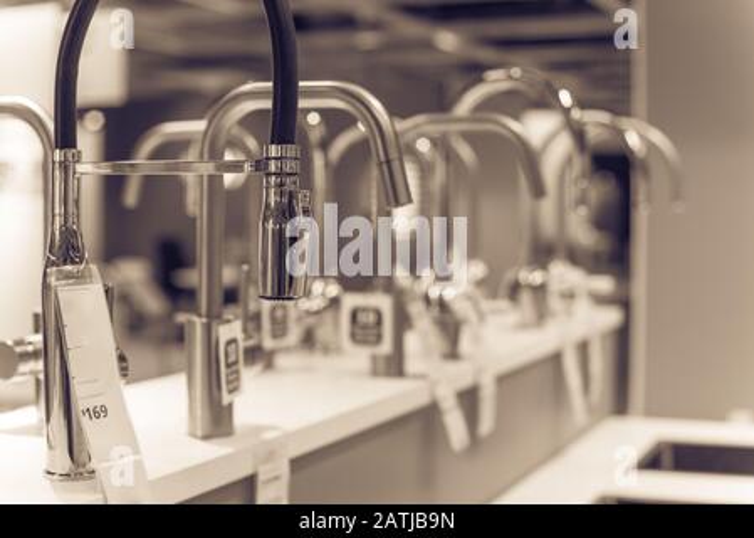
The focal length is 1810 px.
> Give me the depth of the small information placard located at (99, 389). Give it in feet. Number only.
5
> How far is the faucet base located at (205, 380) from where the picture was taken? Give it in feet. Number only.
6
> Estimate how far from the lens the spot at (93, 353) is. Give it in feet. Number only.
5
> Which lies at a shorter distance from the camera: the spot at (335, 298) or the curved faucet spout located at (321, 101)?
curved faucet spout located at (321, 101)
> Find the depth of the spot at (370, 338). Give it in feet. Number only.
8
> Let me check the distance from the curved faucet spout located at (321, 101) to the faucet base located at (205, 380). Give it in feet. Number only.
1
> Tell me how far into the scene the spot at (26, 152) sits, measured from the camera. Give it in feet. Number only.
8
